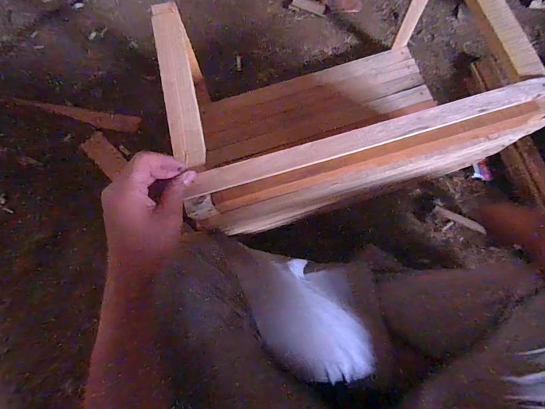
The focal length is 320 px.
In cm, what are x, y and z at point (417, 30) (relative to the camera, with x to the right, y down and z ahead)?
(37.1, -44.6, 77.3)

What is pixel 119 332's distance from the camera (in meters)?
0.366

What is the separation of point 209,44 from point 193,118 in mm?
411

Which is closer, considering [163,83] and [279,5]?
[163,83]

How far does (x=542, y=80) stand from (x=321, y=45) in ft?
1.602

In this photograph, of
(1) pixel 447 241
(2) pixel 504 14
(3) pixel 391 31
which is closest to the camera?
(2) pixel 504 14

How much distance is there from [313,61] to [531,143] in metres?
0.492

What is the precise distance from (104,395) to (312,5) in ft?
2.843

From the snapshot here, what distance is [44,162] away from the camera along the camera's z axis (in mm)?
688

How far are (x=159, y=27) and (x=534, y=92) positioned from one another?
1.720ft

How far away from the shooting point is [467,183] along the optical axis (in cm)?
66.6

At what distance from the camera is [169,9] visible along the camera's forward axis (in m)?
0.463

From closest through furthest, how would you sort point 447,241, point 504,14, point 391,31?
point 504,14 < point 447,241 < point 391,31

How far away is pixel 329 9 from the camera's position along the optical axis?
0.770 meters

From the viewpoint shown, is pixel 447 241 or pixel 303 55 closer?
pixel 447 241

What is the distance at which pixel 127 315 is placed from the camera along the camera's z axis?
377 mm

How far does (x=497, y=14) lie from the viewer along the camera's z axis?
1.422ft

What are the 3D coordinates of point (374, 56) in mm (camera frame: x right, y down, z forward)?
(241, -348, 717)

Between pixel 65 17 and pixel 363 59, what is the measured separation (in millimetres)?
776

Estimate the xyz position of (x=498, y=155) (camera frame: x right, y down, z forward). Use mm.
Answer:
(474, -104, 647)

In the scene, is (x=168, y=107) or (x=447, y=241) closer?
(x=168, y=107)

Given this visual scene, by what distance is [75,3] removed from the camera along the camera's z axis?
793mm

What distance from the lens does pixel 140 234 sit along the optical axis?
1.276 ft
